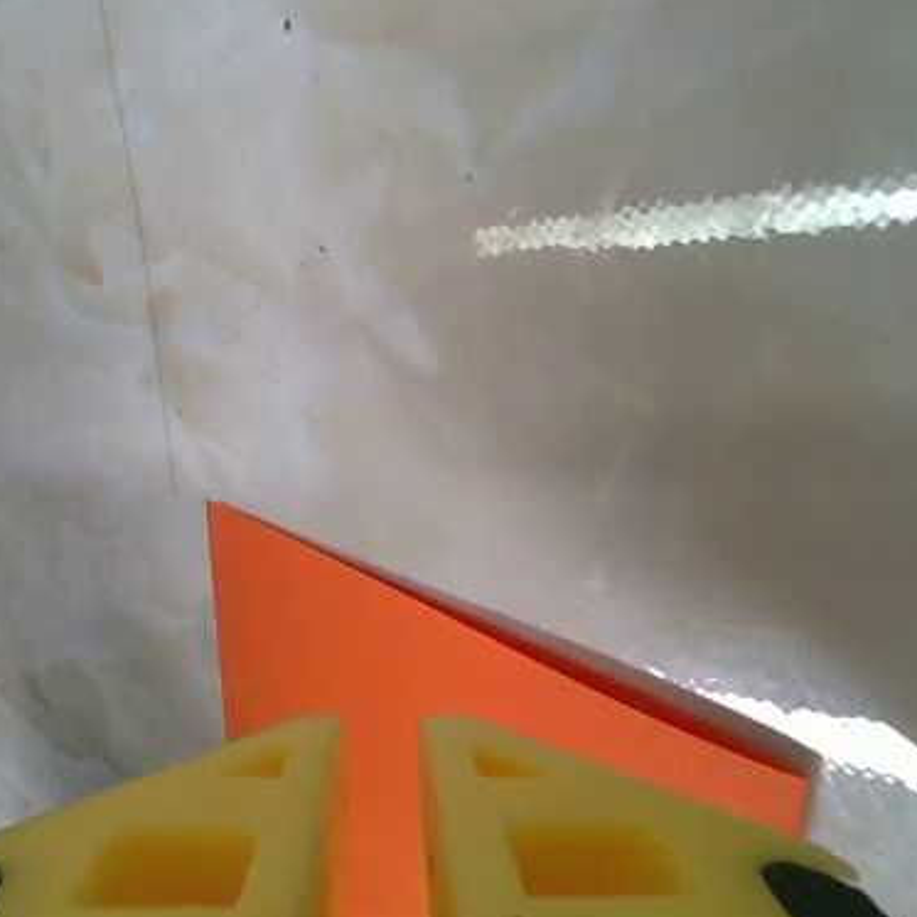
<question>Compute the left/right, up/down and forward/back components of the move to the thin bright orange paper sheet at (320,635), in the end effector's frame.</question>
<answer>left: 0.9 cm, down: 2.5 cm and forward: 4.8 cm</answer>
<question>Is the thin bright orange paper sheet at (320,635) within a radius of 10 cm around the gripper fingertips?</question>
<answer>yes</answer>
